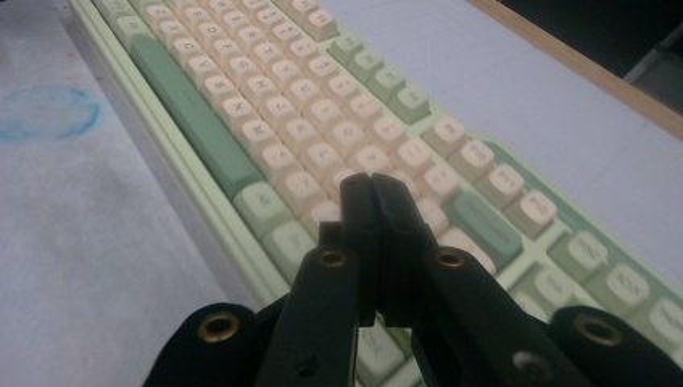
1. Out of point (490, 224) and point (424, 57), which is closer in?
point (490, 224)
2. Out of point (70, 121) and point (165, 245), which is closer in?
point (165, 245)
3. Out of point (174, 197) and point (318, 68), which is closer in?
point (174, 197)
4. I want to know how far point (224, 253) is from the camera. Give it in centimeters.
15.2 centimeters
